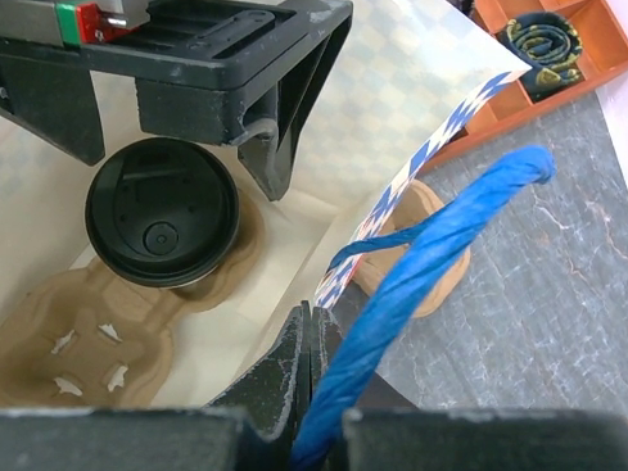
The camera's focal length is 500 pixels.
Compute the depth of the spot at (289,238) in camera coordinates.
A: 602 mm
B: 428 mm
B: 428 mm
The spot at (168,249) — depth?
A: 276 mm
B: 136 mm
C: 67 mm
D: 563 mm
A: 276 mm
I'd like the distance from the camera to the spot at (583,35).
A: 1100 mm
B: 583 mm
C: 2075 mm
B: 583 mm
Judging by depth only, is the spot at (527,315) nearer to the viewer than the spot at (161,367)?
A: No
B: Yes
A: No
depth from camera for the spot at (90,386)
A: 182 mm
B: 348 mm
B: 348 mm
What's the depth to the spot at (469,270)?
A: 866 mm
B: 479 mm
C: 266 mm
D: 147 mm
B: 479 mm
